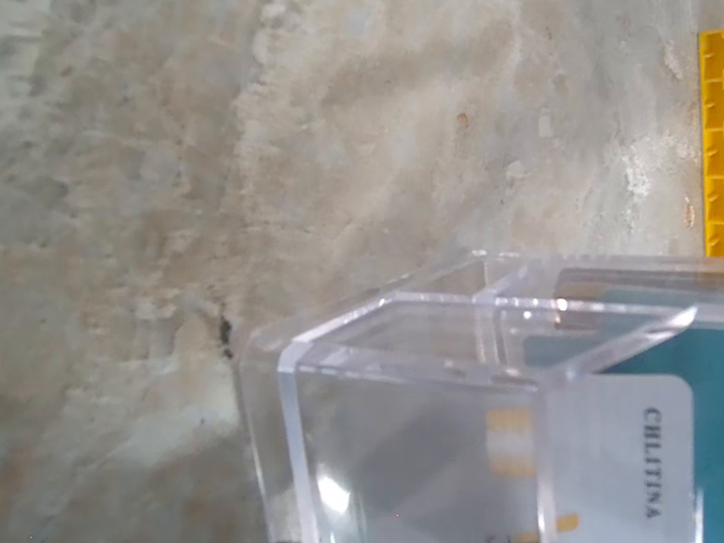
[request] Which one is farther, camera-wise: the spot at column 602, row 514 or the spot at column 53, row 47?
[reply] spot at column 602, row 514
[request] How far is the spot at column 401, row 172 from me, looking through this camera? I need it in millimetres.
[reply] 121
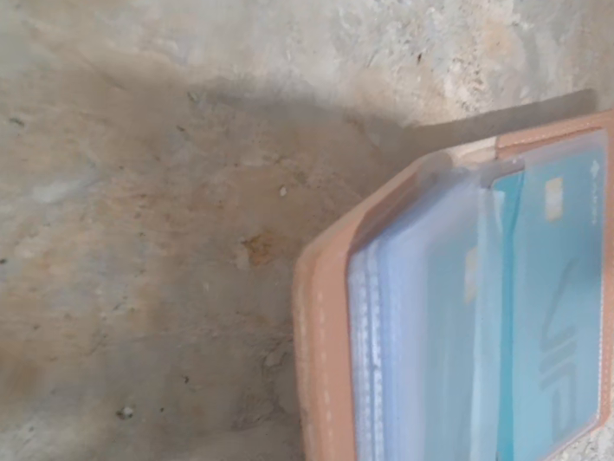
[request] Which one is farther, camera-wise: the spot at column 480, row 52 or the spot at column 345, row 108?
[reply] spot at column 480, row 52
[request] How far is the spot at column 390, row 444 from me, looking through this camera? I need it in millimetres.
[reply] 104
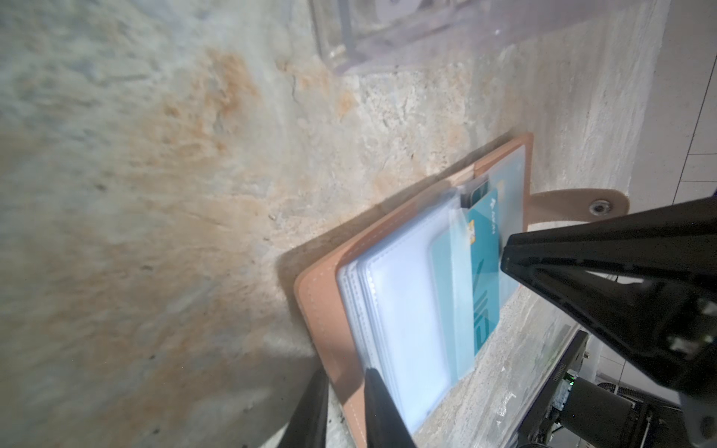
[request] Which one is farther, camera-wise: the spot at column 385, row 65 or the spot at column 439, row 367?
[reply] spot at column 439, row 367
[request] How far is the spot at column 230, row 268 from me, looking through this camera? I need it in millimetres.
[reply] 68
